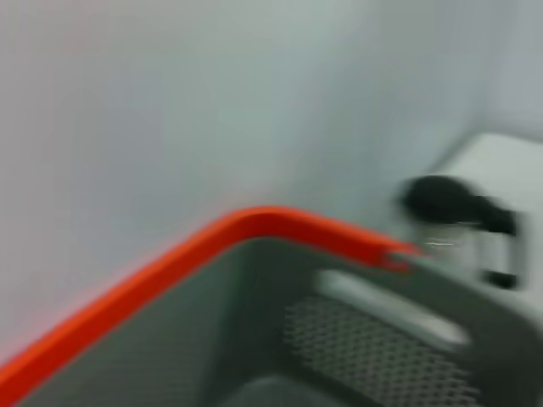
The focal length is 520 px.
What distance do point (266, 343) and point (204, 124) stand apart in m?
0.227

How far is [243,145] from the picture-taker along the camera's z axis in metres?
0.345

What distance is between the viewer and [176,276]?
0.347 metres

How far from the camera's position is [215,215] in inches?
14.19

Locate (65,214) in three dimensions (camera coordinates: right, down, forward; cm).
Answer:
(-10.7, 0.4, 27.9)

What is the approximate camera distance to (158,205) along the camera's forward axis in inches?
12.58

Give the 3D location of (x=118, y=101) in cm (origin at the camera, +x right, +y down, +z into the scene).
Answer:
(-7.5, -5.4, 26.5)

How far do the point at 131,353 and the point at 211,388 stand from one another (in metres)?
0.111

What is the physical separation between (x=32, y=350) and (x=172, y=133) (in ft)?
0.478

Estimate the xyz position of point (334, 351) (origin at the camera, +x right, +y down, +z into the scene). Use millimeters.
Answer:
(60, 125, 448)

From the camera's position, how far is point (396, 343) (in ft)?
1.305

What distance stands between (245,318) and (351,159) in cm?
16.4

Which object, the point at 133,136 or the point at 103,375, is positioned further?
the point at 103,375

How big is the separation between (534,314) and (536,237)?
0.351 m

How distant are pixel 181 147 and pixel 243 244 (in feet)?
0.343

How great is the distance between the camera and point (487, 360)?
347 mm

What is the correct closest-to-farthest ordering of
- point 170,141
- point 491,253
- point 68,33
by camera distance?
point 68,33
point 170,141
point 491,253

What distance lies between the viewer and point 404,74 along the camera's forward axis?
0.459 m

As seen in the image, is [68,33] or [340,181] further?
[340,181]

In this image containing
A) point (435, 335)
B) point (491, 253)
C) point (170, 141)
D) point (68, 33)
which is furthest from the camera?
point (491, 253)

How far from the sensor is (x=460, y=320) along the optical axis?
0.346 meters

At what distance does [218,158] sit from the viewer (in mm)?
335
